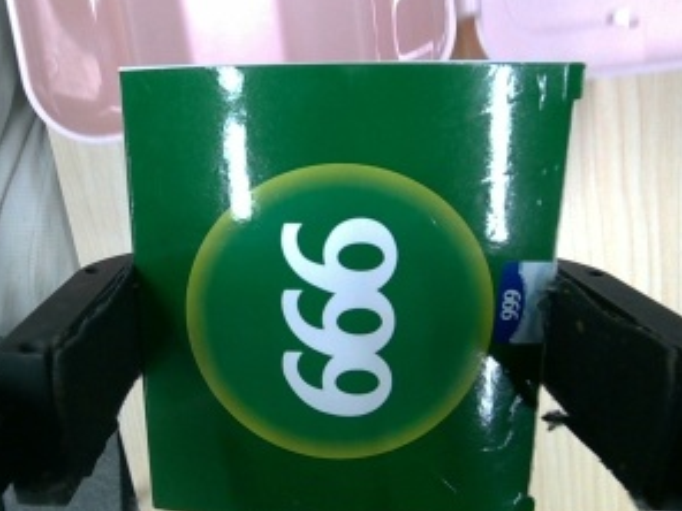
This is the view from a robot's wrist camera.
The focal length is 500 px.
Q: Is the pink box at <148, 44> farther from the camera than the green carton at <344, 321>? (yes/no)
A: yes
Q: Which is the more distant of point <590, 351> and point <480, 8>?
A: point <480, 8>
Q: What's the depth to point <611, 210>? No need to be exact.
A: 34 cm
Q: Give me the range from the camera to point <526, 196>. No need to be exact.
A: 8 cm
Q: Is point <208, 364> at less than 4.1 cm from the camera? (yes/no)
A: no
